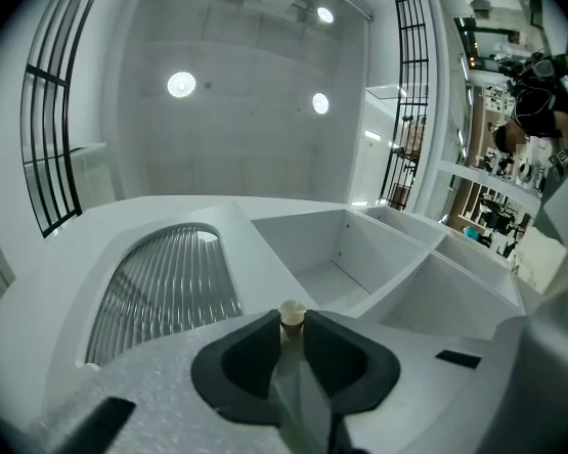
The camera sees the surface at (183, 119) at a depth of 3.0 m.
The camera sees the surface at (351, 299) at a depth of 0.5 m.
The camera sees the surface at (245, 187) at a depth of 4.2 m.
The camera sees the surface at (346, 275) at a depth of 0.6 m.
